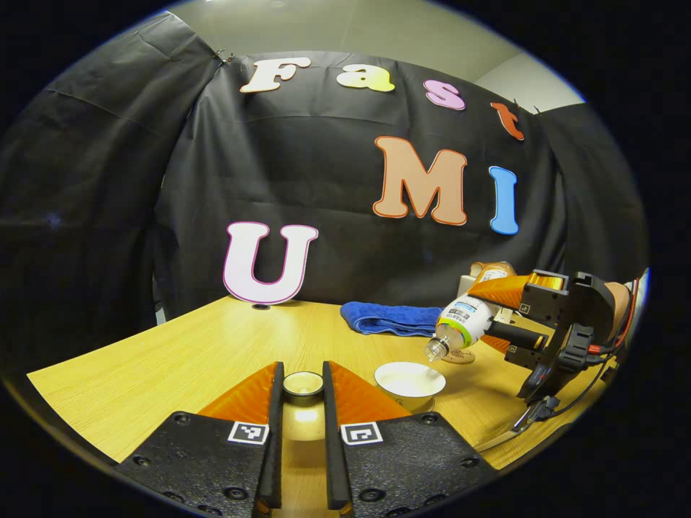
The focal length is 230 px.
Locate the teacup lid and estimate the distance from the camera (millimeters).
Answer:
[304,385], 109 millimeters

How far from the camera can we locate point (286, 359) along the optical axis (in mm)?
325

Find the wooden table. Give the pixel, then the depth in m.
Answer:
(169, 360), 0.220 m

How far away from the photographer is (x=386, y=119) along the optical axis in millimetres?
705

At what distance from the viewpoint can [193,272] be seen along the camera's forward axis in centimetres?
62.5

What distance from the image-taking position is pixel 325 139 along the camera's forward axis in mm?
706

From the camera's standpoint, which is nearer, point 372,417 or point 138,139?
point 372,417

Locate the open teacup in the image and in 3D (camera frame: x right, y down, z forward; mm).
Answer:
(410, 378), at (76, 142, 210)

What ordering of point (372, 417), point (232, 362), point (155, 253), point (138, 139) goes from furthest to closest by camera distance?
point (155, 253) > point (138, 139) > point (232, 362) > point (372, 417)

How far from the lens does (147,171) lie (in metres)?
0.455

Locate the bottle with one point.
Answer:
(461,324)

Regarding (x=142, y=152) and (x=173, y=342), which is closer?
(x=173, y=342)

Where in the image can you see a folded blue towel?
(392, 318)

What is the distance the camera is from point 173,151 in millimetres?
547

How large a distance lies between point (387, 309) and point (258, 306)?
371 millimetres

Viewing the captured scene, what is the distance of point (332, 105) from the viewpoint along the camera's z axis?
2.278 ft

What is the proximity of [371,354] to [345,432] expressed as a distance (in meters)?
0.355

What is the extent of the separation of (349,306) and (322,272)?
17.7cm

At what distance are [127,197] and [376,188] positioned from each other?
2.517 feet

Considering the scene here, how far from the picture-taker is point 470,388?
0.254m

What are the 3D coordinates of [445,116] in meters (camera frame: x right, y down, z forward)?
(0.454, -0.667, 0.725)

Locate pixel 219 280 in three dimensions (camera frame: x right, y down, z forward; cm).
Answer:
(-41.8, 8.1, 68.2)

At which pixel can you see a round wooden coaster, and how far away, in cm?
[458,356], 37.4 cm
